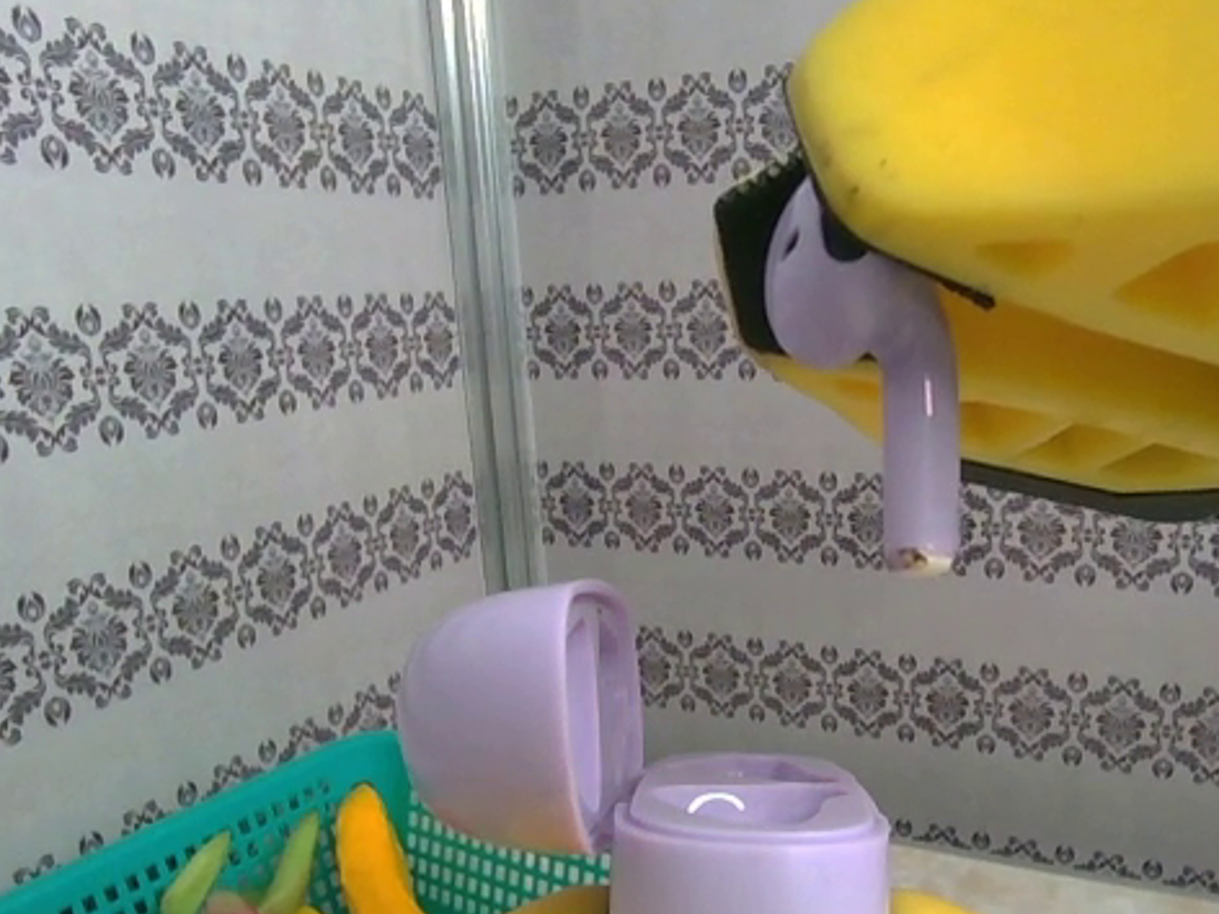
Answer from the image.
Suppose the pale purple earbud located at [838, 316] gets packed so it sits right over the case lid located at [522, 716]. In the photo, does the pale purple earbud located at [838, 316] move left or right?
left

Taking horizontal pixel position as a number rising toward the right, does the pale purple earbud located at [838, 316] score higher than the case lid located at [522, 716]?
yes

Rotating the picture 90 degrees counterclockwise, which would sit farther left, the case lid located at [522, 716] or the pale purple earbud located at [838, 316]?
the pale purple earbud

